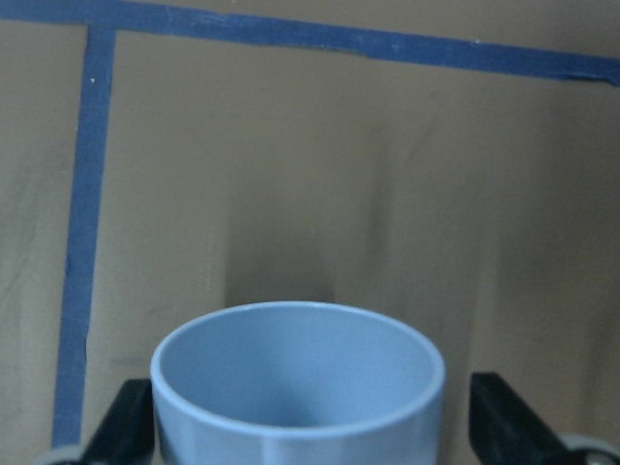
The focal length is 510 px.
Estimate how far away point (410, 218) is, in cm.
18.3
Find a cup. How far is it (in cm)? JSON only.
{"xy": [275, 382], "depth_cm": 17.3}
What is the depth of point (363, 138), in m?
0.18
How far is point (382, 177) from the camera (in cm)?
18.1
